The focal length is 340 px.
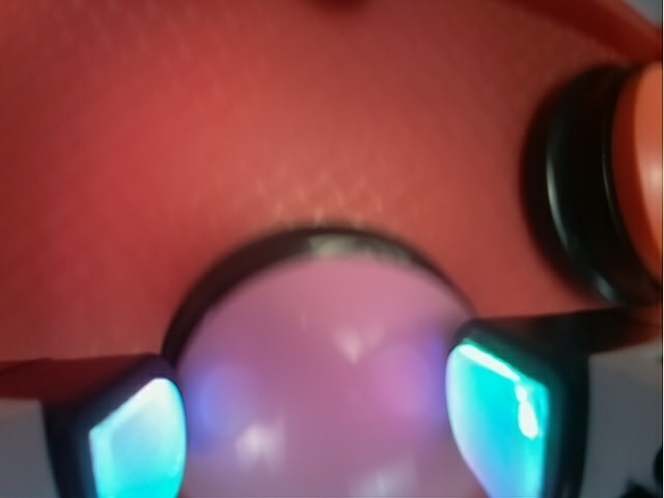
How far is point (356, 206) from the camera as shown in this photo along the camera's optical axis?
0.323 feet

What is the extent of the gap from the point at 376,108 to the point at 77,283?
3.72 inches

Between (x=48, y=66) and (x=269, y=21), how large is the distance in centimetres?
6.3

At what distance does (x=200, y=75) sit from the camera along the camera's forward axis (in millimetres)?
92

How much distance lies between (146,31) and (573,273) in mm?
146

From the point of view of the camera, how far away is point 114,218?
8.9 centimetres

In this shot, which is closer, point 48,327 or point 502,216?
point 48,327

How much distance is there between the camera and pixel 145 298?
3.58 inches

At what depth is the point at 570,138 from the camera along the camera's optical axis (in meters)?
0.093

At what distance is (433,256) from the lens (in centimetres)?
10.3

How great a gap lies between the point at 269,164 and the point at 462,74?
65 mm

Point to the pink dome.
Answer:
(332,384)

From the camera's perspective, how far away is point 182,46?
0.297 feet

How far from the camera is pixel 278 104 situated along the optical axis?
95 millimetres

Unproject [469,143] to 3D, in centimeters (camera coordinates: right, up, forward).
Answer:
(4.7, 3.4, 10.2)

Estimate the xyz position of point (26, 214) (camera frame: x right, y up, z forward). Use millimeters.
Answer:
(-74, 10, 83)
